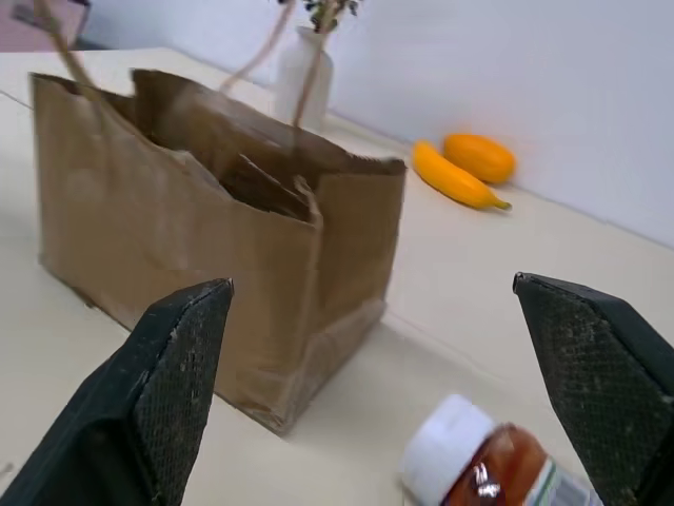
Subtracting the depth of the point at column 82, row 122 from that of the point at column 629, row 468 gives -14.2 centimetres.
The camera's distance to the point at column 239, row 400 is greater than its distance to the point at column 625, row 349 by 15.7 centimetres.
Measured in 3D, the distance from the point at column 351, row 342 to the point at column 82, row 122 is 19.3 centimetres.
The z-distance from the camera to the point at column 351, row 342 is 26.4 centimetres.
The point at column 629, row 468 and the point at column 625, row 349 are 1.9 centimetres apart.
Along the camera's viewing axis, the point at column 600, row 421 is 7.1 centimetres out.
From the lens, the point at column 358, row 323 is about 26.4 centimetres away.
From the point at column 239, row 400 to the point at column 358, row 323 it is 8.5 centimetres.
